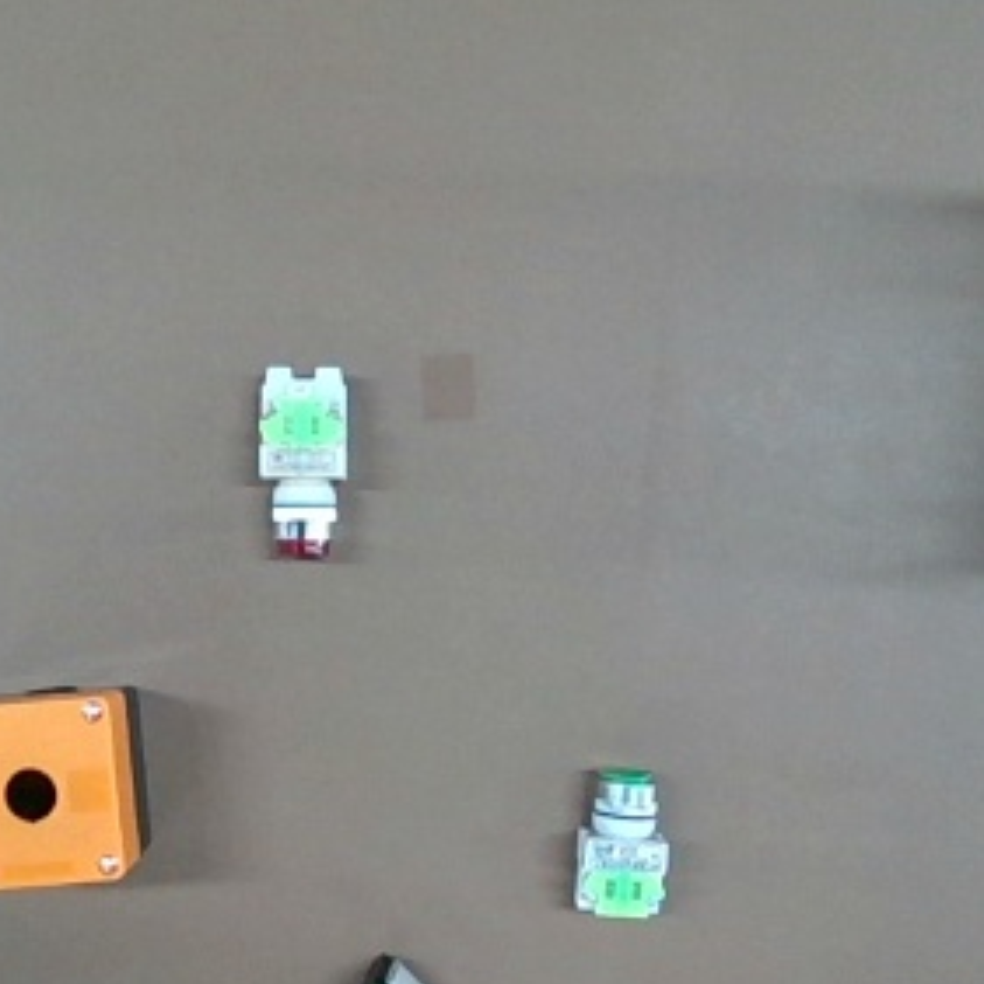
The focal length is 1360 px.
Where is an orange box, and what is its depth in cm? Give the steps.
Location: (43, 775)
Edge pixels: (36, 696), (52, 884)
Apparent size = √((52 - 36)² + (884 - 696)²) = 189 px
Actual size ≈ 7.9 cm
Depth = focal length × actual size / apparent size = 1360 × 7.9 / 189 = 56.8 cm
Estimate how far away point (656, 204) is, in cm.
60.8
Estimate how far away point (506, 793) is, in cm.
62.4
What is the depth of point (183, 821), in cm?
62.2
